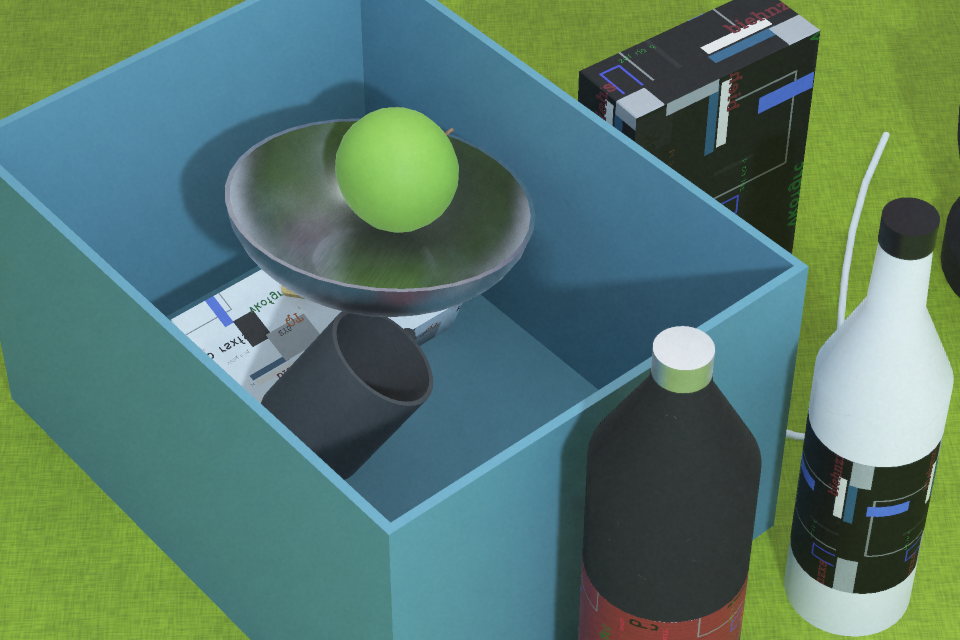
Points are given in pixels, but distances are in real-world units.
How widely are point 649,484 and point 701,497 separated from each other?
2.6 centimetres

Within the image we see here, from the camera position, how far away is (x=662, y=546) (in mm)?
1180

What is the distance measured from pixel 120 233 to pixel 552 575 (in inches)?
15.54

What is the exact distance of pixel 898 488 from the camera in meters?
1.319

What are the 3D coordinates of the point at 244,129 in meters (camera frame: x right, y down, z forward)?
(-0.154, -0.124, 1.549)

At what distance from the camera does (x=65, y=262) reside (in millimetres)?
1354

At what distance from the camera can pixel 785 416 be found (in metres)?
1.400

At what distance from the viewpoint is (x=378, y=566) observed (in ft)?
3.960

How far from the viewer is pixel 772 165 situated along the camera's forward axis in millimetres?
1537

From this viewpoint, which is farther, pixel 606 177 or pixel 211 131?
pixel 211 131

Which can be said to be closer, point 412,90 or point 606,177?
point 606,177

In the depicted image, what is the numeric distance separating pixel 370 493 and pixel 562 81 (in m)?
0.435

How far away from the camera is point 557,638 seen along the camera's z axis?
4.463 ft

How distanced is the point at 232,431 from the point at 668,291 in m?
0.301

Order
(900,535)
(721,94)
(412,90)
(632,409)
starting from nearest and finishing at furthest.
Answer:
(632,409)
(900,535)
(721,94)
(412,90)

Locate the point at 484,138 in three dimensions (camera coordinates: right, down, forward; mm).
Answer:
(3, -116, 1515)

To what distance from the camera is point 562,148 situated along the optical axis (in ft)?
4.751
